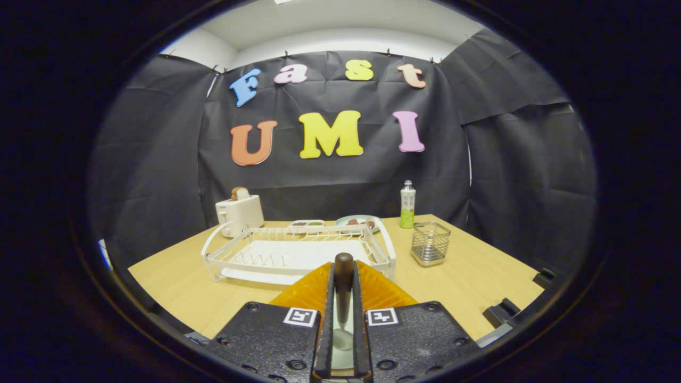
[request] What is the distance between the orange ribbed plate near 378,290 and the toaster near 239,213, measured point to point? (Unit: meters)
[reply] ~0.603 m.
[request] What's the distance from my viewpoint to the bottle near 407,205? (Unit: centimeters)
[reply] ~66.1 cm.
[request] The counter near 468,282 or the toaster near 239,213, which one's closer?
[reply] The counter.
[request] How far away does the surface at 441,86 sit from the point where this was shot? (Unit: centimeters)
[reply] ~86.2 cm.
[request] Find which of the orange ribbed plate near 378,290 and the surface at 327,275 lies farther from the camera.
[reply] The surface at 327,275.
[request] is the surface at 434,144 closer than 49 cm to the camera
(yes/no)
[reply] No.
